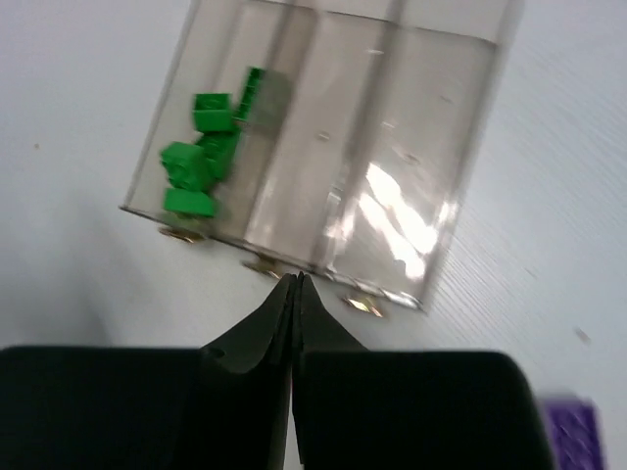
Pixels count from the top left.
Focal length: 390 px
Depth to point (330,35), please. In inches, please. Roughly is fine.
13
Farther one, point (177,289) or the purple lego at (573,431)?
point (177,289)
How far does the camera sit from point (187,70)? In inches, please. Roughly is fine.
14
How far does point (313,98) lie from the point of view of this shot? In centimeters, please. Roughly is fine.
34
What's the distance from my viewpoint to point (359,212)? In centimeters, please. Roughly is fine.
32
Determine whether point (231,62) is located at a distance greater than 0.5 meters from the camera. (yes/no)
no
